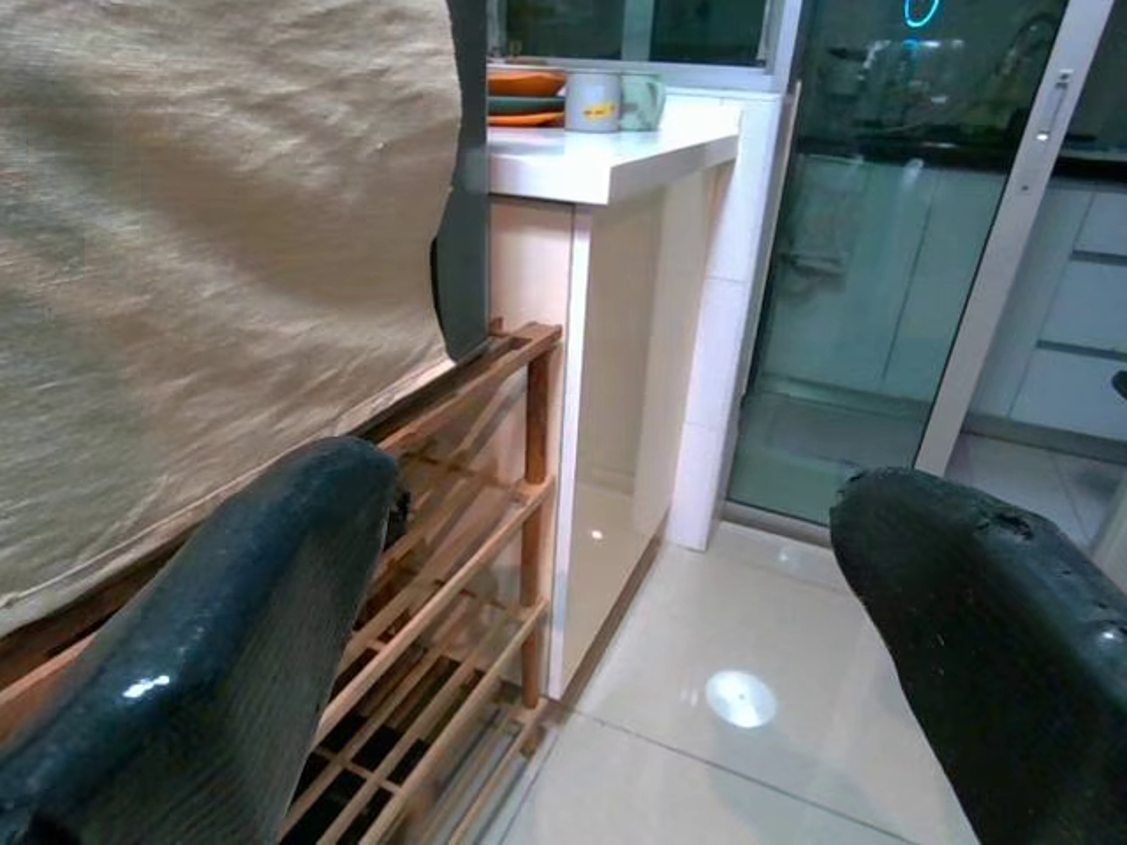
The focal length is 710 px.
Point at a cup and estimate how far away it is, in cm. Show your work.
Pixel: (592, 106)
Opposite edges: (566, 101), (620, 101)
Apparent span = 620 - 566 = 54 px
Physical span ≈ 7.4 cm
Depth = focal length · physical span / apparent span = 710 · 7.4 / 54 = 97.3 cm
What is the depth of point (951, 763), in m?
0.079
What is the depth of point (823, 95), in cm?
109.7
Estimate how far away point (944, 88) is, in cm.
104.2
